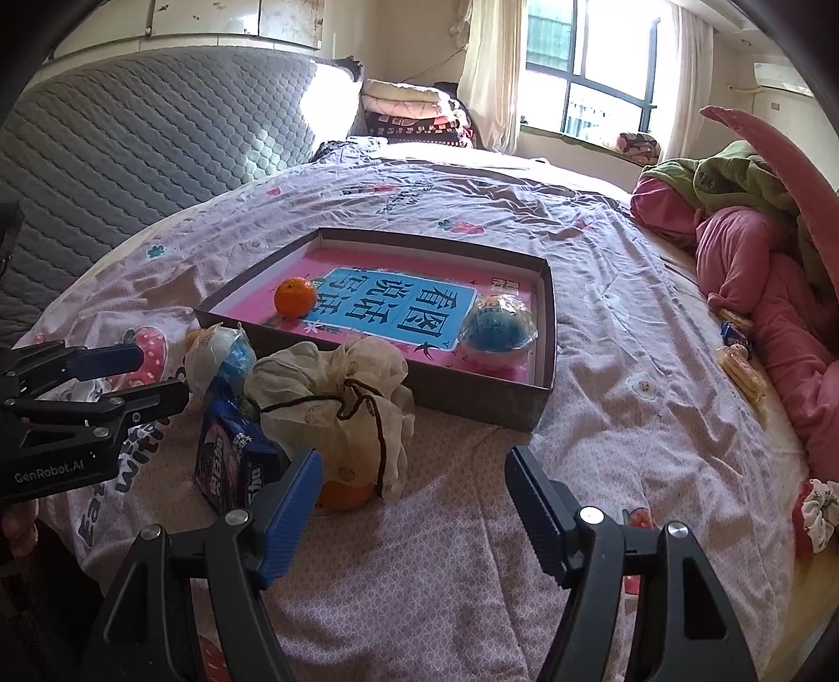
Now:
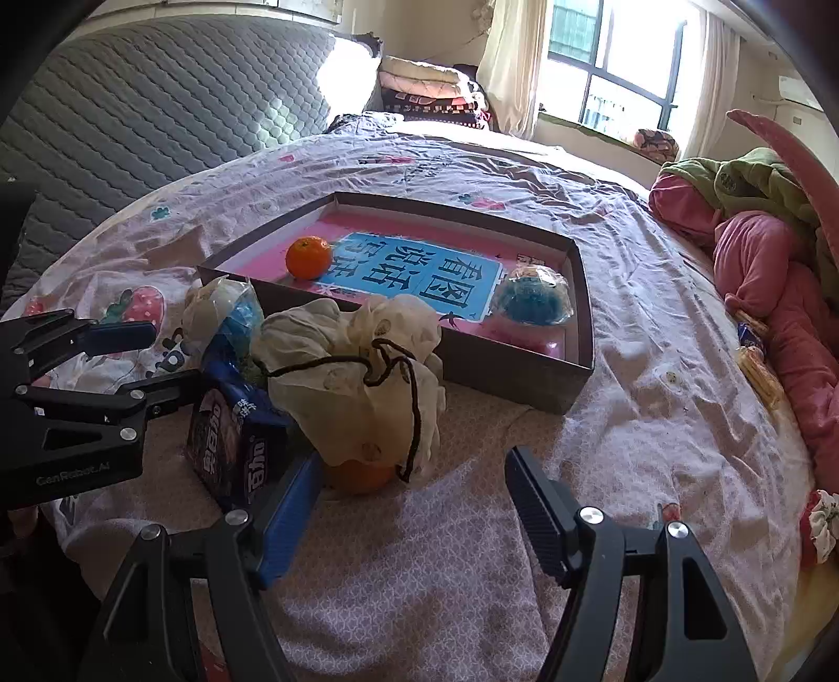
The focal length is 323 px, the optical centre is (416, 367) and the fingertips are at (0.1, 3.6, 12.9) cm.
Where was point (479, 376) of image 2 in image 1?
[448, 401]
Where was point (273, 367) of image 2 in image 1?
[264, 404]
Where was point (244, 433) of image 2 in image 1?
[243, 460]
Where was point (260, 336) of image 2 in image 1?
[252, 377]
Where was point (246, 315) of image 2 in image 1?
[240, 359]
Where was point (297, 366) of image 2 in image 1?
[283, 404]
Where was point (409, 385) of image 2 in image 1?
[374, 418]
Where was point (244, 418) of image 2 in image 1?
[242, 449]
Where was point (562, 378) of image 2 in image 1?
[526, 398]
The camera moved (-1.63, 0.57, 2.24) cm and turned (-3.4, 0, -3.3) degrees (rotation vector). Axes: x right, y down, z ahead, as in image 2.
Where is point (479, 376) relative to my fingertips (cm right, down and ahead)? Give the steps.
Same point in image 1: (448, 401)
Lens distortion: small
Corrected for the turn = (448, 401) rotated by (3.4, 0, 3.3) degrees = (446, 384)
Parallax in x = 446 - 479 = -33 px
Pixels from centre = 446 - 416 = 30 px
Depth = (focal length × move right - pixels from centre × move ahead) / parallax = (323 × (-1.63) - 30 × 2.24) / (-33) = (-526.49 - 67.2) / (-33) = -593.69 / (-33) = 18.0 cm
Right of the camera = (x - centre x) × depth / focal length = (479 - 416) × 18.0 / 323 = 3.5 cm
Down from the camera = (y - centre y) × depth / focal length = (376 - 367) × 18.0 / 323 = 0.5 cm
Offset = (right, down, depth) - fingertips = (3.5, 0.5, 18.0) - (0.1, 3.6, 12.9) = (3.4, -3.1, 5.1) cm
Between the fingers? no
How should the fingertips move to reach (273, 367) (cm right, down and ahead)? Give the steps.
Same point in image 1: (264, 404)
Lens distortion: too large to triangulate
Estimated depth ≈ 12.5 cm
Right of the camera ≈ -5.9 cm
Down from the camera ≈ 0.0 cm
Offset = (right, down, depth) - fingertips = (-5.9, 0.0, 12.5) - (0.1, 3.6, 12.9) = (-6.0, -3.6, -0.4) cm
Between the fingers? no
